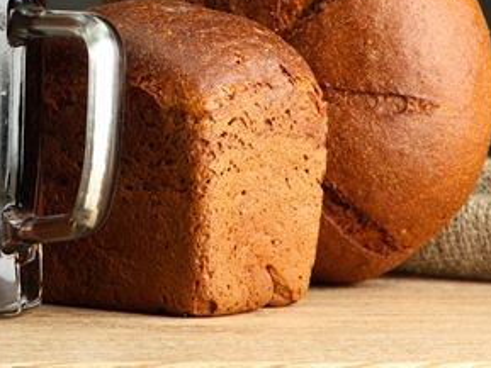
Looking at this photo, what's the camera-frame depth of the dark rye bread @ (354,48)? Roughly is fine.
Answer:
41 inches.
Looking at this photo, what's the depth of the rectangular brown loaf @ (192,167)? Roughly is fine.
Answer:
39 inches.
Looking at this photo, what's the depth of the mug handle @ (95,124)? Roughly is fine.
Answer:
37 inches.
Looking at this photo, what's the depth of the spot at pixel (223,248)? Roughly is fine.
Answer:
39 inches.
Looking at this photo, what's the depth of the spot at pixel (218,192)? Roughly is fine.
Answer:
39 inches.
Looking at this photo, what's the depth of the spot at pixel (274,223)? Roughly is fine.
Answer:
40 inches.
